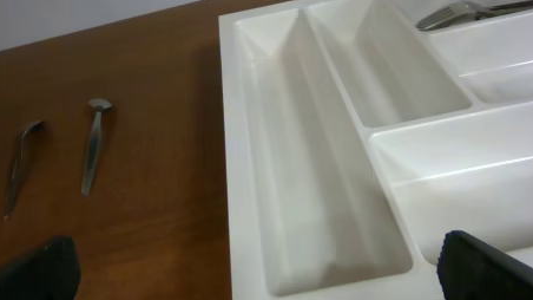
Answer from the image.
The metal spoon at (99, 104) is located 36.3 centimetres from the end effector's fingertips.
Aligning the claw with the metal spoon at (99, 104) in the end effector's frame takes 17.5 centimetres to the left and 9.5 centimetres down.
